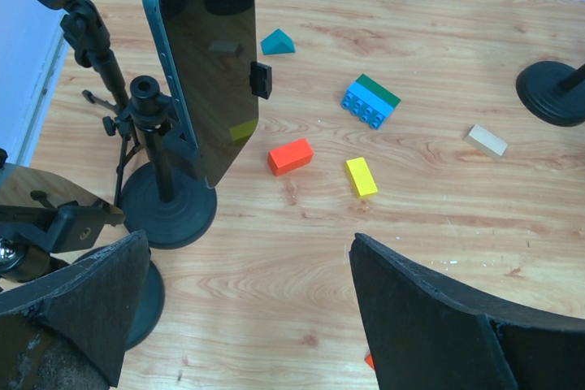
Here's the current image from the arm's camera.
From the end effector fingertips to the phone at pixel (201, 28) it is 0.095 metres.
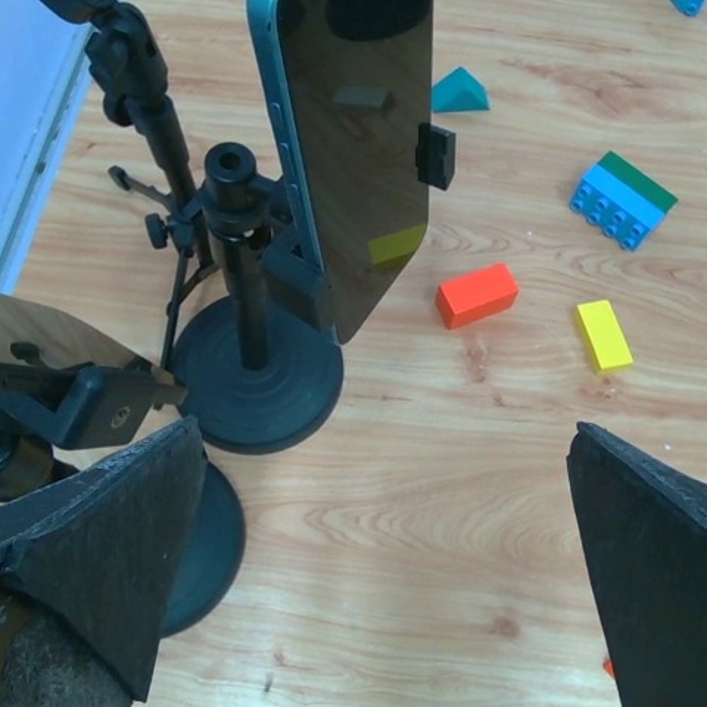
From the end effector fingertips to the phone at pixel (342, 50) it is 0.096 metres.
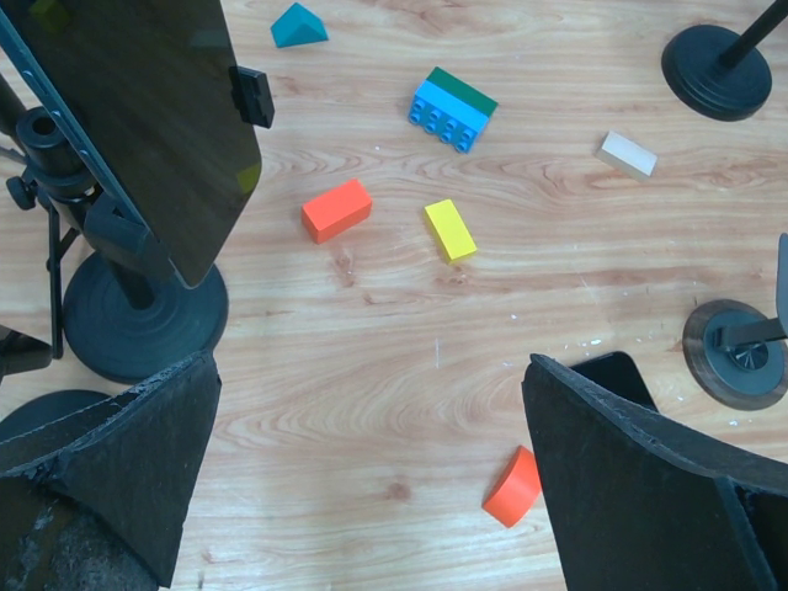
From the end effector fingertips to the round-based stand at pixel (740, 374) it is 0.405 metres.
